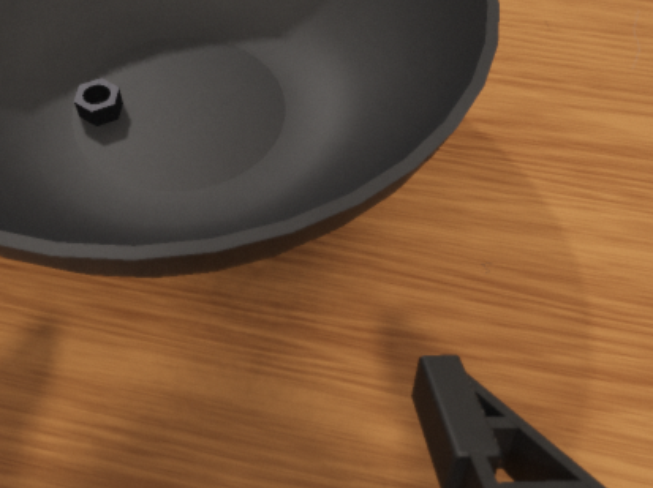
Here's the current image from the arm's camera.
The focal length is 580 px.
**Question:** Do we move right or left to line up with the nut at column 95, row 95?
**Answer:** Left.

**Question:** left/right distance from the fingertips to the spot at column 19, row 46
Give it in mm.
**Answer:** Left: 67 millimeters.

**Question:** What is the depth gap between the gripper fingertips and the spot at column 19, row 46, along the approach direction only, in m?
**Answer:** 0.124 meters.

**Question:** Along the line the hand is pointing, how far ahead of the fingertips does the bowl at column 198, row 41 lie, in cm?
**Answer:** 13.7 centimeters.

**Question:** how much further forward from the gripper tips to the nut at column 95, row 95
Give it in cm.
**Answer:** 10.9 centimeters.

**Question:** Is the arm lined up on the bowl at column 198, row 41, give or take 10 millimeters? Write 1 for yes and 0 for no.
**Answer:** 0

